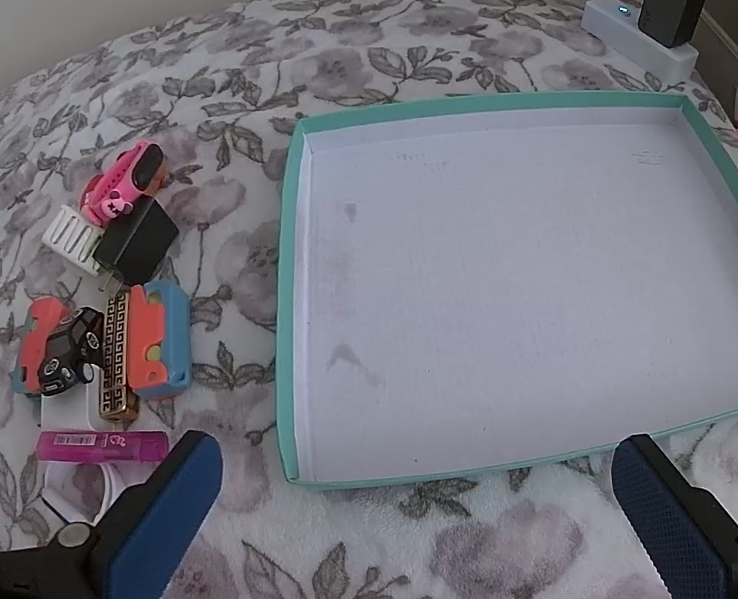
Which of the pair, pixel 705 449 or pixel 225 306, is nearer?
pixel 705 449

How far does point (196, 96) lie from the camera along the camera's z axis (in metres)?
0.389

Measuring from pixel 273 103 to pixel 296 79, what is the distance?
3.4 cm

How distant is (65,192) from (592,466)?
17.75 inches

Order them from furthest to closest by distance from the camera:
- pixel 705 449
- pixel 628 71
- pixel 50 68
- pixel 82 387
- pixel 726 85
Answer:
1. pixel 50 68
2. pixel 726 85
3. pixel 628 71
4. pixel 82 387
5. pixel 705 449

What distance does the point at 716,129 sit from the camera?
0.942 feet

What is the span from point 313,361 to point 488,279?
104 mm

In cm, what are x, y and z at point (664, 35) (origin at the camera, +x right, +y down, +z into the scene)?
(24.4, -22.6, 29.5)

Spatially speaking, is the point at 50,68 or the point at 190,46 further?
the point at 50,68

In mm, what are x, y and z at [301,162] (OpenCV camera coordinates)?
(-44, -88, 291)

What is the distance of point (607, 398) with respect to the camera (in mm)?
208

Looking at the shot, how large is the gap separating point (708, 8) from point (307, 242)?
53.6 centimetres

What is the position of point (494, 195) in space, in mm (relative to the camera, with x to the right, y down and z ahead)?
(76, -64, 277)

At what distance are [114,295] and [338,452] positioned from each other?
0.191 m

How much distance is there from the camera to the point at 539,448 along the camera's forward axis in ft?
0.667

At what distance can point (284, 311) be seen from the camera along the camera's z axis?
0.763 ft

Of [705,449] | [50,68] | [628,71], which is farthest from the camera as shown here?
[50,68]

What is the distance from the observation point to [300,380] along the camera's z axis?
237 millimetres

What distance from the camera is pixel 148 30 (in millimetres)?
497

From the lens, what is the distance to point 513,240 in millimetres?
260

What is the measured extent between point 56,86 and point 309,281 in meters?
0.526

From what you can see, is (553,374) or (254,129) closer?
(553,374)

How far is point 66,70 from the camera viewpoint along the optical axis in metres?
0.505
